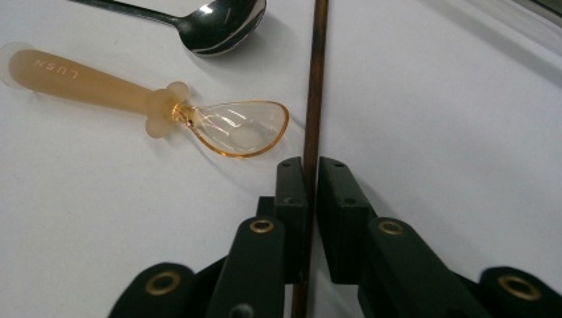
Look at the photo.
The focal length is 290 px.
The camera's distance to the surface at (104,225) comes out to 11.0 cm.
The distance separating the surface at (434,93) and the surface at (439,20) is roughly 4.2 cm.
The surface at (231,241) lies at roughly 10.6 cm from the camera.
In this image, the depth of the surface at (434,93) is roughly 12.4 cm.
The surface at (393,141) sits 11.7 cm from the camera.
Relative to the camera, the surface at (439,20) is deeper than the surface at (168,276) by 8.2 cm.
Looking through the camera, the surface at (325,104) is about 12.5 cm away.
